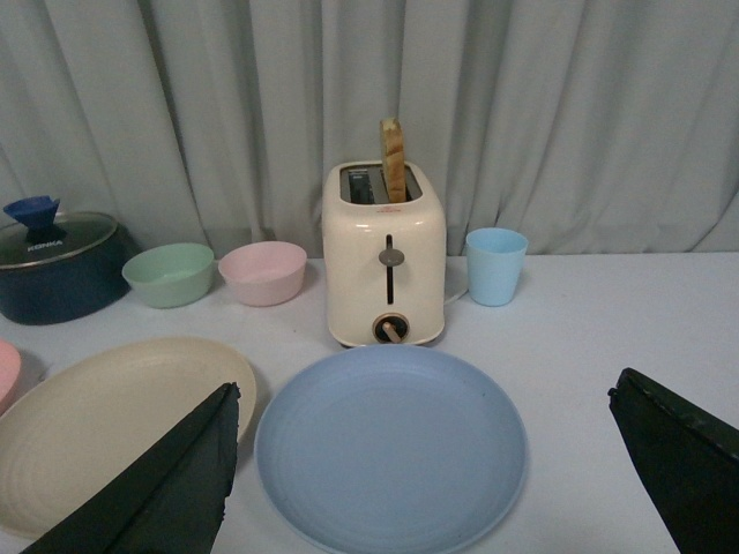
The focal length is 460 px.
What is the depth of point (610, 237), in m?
0.687
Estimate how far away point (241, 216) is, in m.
0.669
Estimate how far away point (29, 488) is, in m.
0.360
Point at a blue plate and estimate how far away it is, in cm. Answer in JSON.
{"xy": [389, 448], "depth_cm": 39.6}
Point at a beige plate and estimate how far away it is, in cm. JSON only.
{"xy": [111, 421], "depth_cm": 42.8}
